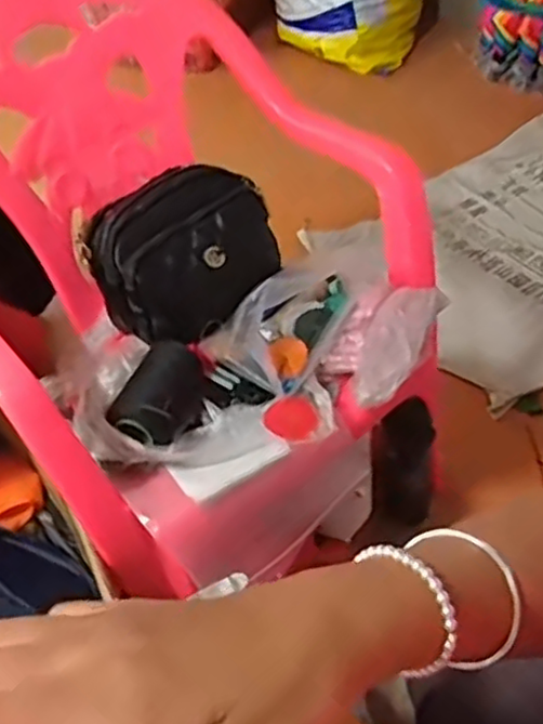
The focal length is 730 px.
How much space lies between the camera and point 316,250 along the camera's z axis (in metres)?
1.422

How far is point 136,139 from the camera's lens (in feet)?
2.788

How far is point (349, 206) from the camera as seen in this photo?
1.406 metres

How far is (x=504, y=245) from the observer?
51.72 inches

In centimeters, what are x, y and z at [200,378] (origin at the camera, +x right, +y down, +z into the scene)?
(-7.4, 1.7, 76.3)

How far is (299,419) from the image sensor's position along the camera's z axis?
72.1cm

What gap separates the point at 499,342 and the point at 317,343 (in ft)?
1.632

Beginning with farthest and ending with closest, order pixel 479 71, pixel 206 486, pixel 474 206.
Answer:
pixel 479 71 → pixel 474 206 → pixel 206 486

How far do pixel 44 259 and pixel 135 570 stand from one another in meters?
0.357

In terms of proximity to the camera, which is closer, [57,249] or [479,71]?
[57,249]

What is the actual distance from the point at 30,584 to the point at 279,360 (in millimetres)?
459

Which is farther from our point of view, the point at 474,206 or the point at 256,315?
the point at 474,206

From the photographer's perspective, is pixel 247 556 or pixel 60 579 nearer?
pixel 247 556

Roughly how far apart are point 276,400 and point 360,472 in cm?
14.4

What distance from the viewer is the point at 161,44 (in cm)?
82.2

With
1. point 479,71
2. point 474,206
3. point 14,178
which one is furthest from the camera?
point 479,71

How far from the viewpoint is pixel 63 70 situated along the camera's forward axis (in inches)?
30.73

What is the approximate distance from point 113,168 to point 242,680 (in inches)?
28.86

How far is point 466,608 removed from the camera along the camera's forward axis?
0.298 m

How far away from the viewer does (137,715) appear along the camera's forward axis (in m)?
0.199

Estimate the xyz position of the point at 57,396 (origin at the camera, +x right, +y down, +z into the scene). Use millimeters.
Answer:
(-234, 38, 804)

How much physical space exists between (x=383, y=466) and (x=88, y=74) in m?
0.557

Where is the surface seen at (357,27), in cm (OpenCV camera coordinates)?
(20.6, -79.6, 175.8)
